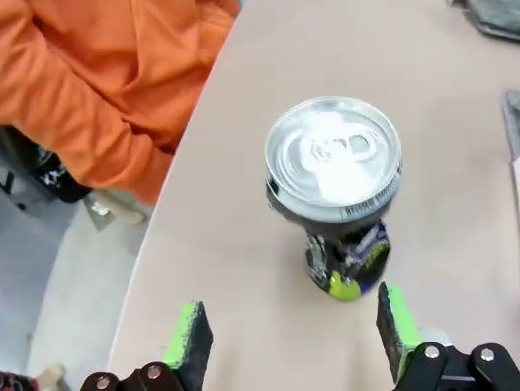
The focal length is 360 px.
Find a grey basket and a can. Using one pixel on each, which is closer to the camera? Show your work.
Grey basket: at (507, 6), depth ≈ 29.5 cm
Can: at (333, 146), depth ≈ 13.7 cm
Depths: 13.7 < 29.5
Closer: can
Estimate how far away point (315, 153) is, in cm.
13.7
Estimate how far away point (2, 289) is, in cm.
131.5
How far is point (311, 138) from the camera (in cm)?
14.0
